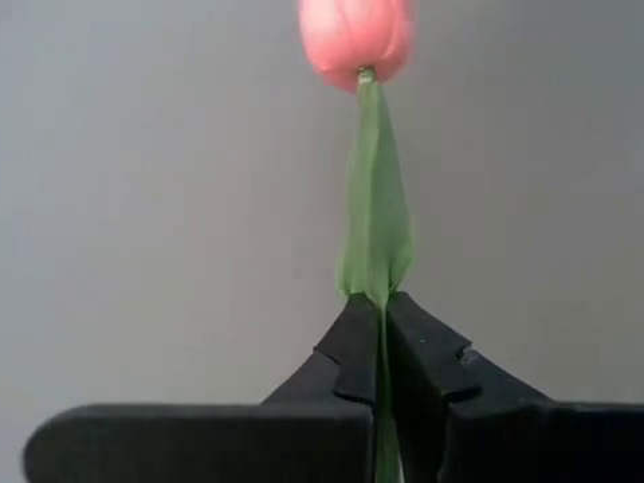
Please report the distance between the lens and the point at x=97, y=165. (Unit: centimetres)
20.9 cm

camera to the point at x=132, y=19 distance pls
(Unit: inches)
10.0 in

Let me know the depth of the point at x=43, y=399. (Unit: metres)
0.162 m

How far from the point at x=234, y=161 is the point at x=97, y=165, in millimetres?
66 mm

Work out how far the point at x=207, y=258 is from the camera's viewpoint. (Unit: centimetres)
18.3 cm

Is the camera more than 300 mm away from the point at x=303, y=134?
no

